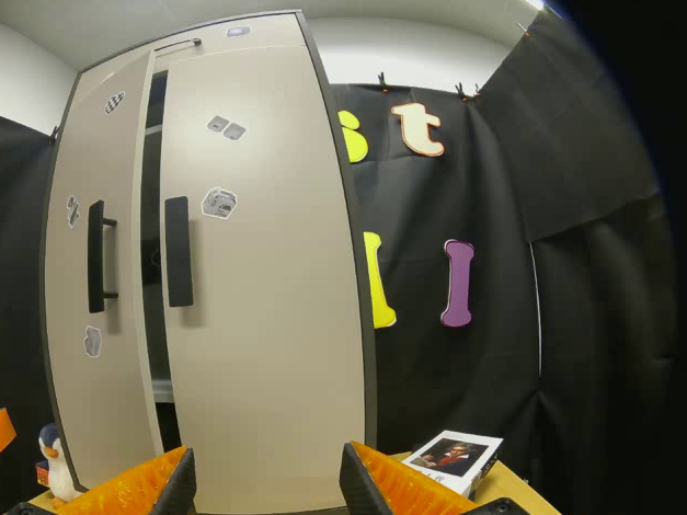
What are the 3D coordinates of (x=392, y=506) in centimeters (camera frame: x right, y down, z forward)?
(2.4, 9.0, 8.0)

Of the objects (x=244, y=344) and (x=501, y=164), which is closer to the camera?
(x=244, y=344)

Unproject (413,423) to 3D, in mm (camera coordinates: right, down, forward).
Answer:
(221, 490, 792)

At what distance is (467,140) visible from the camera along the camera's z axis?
3.186 ft

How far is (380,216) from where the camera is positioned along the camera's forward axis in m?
0.86

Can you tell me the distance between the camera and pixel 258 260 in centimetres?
36.2

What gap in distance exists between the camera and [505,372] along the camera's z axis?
867mm

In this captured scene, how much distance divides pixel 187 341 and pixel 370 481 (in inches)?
11.77

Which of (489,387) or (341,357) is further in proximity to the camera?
(489,387)

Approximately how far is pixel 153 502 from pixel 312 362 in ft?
0.94

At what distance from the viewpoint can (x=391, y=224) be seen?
0.86 m

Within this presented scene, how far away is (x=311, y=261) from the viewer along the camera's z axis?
37.4 centimetres

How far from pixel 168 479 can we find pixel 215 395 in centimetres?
26.0

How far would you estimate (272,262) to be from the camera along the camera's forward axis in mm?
365

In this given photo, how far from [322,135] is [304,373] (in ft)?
1.12

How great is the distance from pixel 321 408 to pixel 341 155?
0.35m

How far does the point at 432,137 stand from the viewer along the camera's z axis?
941 mm

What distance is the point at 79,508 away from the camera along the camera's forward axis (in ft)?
0.15

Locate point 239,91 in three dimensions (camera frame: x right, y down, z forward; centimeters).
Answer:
(-12.2, -29.2, 40.7)

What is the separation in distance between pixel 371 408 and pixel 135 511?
329mm
